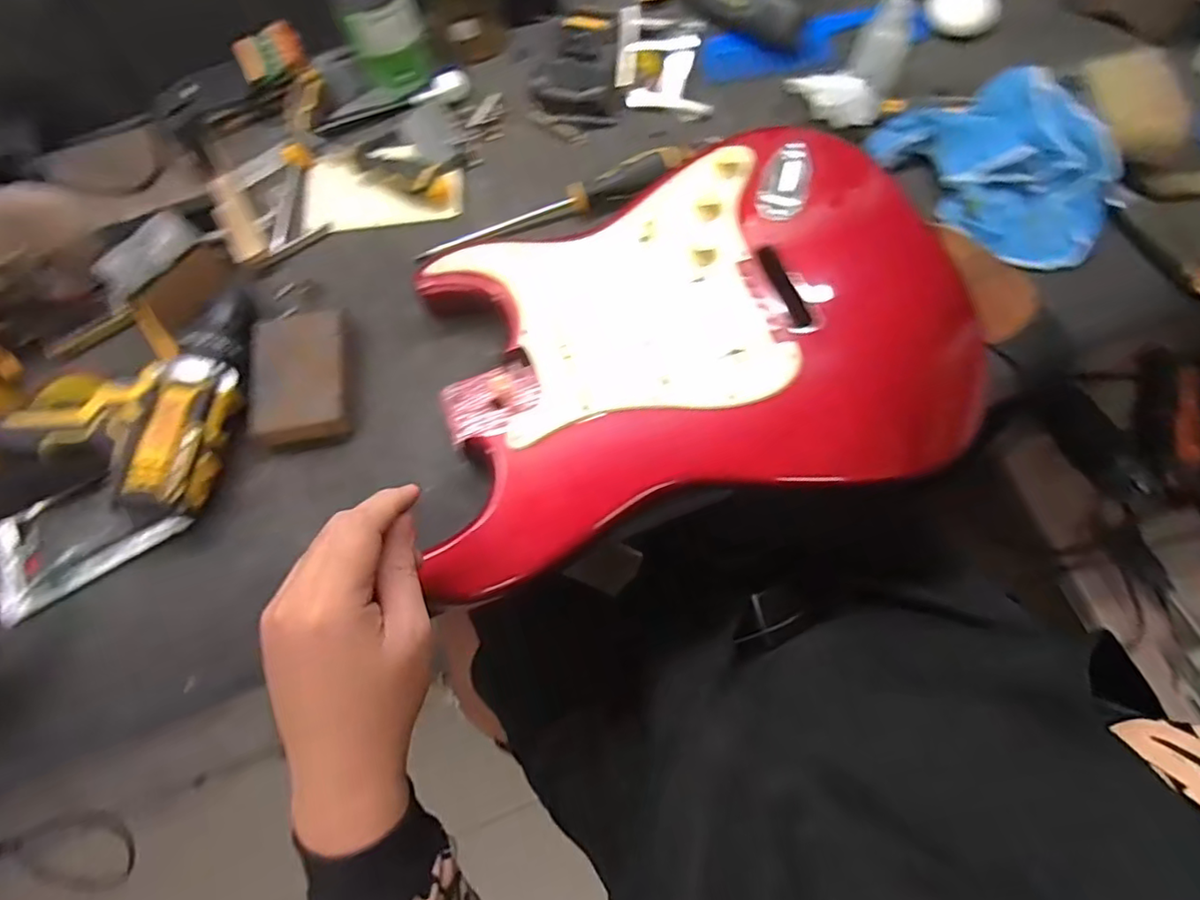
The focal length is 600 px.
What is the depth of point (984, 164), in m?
0.48
